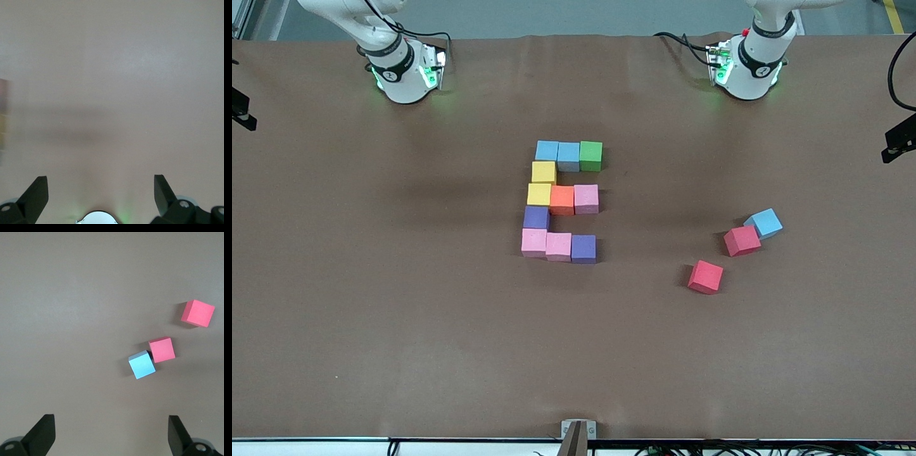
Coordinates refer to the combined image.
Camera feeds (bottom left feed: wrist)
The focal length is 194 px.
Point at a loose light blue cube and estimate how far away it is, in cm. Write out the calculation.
Pixel: (142, 366)
Opposite edges: (131, 368), (152, 360)
Span in pixels = sqrt((152 - 131)^2 + (368 - 360)^2) = 22 px
Real span ≈ 6.4 cm
Distance = focal length * real span / span in pixels = 194 * 6.4 / 22 = 56.4 cm
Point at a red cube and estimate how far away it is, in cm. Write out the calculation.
Pixel: (162, 349)
Opposite edges: (159, 338), (165, 360)
Span in pixels = sqrt((165 - 159)^2 + (360 - 338)^2) = 23 px
Real span ≈ 6.5 cm
Distance = focal length * real span / span in pixels = 194 * 6.5 / 23 = 54.8 cm
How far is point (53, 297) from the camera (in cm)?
58.7
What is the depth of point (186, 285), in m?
0.574
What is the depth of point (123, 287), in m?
0.579
